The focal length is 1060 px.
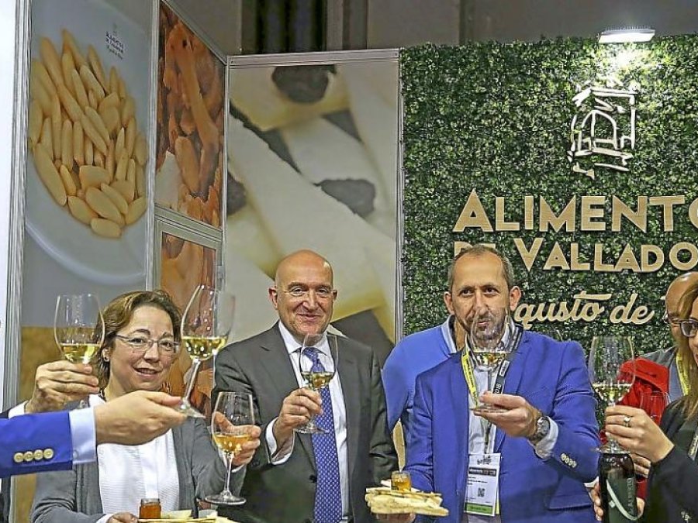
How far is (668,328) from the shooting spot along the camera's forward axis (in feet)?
22.3

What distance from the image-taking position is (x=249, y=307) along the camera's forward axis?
289 inches

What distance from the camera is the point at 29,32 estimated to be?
4.49m

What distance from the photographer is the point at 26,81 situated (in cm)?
443

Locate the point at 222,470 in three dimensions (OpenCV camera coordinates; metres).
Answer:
(-0.35, 0.58, 2.95)

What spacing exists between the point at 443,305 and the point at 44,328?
123 inches

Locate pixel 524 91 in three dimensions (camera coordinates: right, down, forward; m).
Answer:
(1.16, -1.13, 7.05)

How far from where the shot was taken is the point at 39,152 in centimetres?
455

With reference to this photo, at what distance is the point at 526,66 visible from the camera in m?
7.06

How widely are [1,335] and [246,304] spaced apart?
3097 millimetres

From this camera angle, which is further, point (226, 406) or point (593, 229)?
point (593, 229)

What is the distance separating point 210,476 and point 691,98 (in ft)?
16.3

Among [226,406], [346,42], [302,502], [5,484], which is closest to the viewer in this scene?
[226,406]

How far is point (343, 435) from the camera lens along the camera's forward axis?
3.48m

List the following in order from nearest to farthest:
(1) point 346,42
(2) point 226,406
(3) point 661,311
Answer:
(2) point 226,406
(3) point 661,311
(1) point 346,42

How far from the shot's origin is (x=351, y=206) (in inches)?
286

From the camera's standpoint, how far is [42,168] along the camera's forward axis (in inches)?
180

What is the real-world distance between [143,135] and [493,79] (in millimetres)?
2530

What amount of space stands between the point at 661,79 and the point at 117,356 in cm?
491

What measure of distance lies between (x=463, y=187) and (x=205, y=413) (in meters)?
2.54

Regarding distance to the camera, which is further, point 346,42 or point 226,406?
point 346,42

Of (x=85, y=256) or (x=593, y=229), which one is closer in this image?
(x=85, y=256)

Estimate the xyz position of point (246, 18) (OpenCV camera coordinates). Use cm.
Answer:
(-80, -189, 827)
